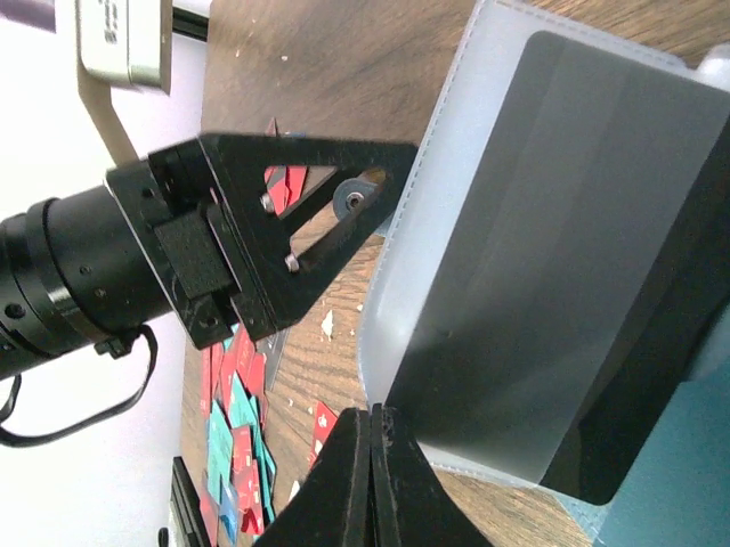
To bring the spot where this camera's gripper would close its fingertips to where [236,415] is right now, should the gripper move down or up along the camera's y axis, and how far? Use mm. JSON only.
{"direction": "down", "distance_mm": 98}

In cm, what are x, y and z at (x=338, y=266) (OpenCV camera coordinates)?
(-0.9, -0.3, 15.9)

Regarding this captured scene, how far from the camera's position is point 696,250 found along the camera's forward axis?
9.2cm

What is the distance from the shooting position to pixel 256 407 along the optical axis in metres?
0.366

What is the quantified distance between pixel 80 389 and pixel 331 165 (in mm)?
710

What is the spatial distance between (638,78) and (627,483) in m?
0.094

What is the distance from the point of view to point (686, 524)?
99 mm

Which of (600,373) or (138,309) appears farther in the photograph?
(138,309)

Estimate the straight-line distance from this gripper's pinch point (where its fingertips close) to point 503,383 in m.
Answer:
0.031

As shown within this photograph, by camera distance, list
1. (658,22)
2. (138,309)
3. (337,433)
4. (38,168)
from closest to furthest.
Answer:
(337,433), (658,22), (138,309), (38,168)

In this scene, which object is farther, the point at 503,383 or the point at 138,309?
the point at 138,309

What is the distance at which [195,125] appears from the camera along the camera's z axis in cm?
75.8

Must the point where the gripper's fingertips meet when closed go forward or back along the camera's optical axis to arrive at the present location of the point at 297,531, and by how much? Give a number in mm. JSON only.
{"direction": "back", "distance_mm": 43}

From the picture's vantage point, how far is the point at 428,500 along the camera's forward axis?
0.058 meters

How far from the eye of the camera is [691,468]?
0.098m

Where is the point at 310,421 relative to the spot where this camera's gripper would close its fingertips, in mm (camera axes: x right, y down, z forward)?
(-34, 59, 185)

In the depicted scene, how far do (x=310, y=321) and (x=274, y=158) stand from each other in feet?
0.532

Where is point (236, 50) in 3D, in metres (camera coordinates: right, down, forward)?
(-0.148, -0.262, 0.519)

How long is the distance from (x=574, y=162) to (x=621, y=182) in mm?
10

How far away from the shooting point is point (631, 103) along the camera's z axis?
8.5 centimetres

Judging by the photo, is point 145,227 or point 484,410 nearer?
point 484,410

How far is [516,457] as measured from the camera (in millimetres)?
101

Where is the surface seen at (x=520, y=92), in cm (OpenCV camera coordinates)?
(3.1, -3.5, 8.7)

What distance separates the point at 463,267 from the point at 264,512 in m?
0.320

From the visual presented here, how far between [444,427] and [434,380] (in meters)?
0.011

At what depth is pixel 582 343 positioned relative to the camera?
9.5 cm

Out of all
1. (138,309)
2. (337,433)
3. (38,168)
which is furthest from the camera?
(38,168)
